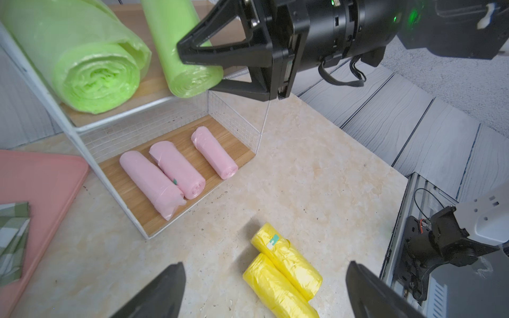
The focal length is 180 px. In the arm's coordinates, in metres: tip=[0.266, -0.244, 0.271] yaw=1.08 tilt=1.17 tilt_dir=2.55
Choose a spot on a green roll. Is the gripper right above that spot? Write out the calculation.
Green roll: at (89, 55)
Going straight down, the gripper lands at: (222, 306)
Gap right in the image ≈ -0.124 m
Gap up in the image ≈ 0.107 m
Image right, in the arm's axes = (cos(yaw), sin(yaw)) = (cos(1.08), sin(1.08)) = (0.471, 0.882)
Image up, in the arm's axes = (-sin(yaw), cos(yaw)) = (-0.882, 0.471)
Move = gap right * image right + gap up * image up = -0.124 * (0.471, 0.882) + 0.107 * (-0.882, 0.471) = (-0.153, -0.059) m
Target = tip + move = (0.266, -0.244) + (-0.153, -0.059) = (0.113, -0.303) m
Distance to move = sqrt((-0.153)^2 + (-0.059)^2) = 0.164 m
Lined up (within 0.02 m)? 0.164 >= 0.02, so no
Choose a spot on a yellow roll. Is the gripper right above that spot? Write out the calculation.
Yellow roll: at (305, 277)
Going straight down, the gripper lands at: (222, 306)
Gap right in the image ≈ 0.130 m
Gap up in the image ≈ 0.038 m
Image right, in the arm's axes = (cos(yaw), sin(yaw)) = (cos(1.08), sin(1.08)) = (0.471, 0.882)
Image up, in the arm's axes = (-sin(yaw), cos(yaw)) = (-0.882, 0.471)
Move = gap right * image right + gap up * image up = 0.130 * (0.471, 0.882) + 0.038 * (-0.882, 0.471) = (0.028, 0.133) m
Target = tip + move = (0.266, -0.244) + (0.028, 0.133) = (0.294, -0.111) m
Distance to move = sqrt(0.028^2 + 0.133^2) = 0.136 m
Lined up (within 0.02 m)? 0.136 >= 0.02, so no
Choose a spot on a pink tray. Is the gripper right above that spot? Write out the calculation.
Pink tray: at (57, 175)
Going straight down, the gripper lands at: (222, 306)
Gap right in the image ≈ -0.331 m
Gap up in the image ≈ 0.180 m
Image right, in the arm's axes = (cos(yaw), sin(yaw)) = (cos(1.08), sin(1.08)) = (0.471, 0.882)
Image up, in the arm's axes = (-sin(yaw), cos(yaw)) = (-0.882, 0.471)
Move = gap right * image right + gap up * image up = -0.331 * (0.471, 0.882) + 0.180 * (-0.882, 0.471) = (-0.315, -0.207) m
Target = tip + move = (0.266, -0.244) + (-0.315, -0.207) = (-0.049, -0.451) m
Distance to move = sqrt((-0.315)^2 + (-0.207)^2) = 0.377 m
Lined up (within 0.02 m)? 0.377 >= 0.02, so no
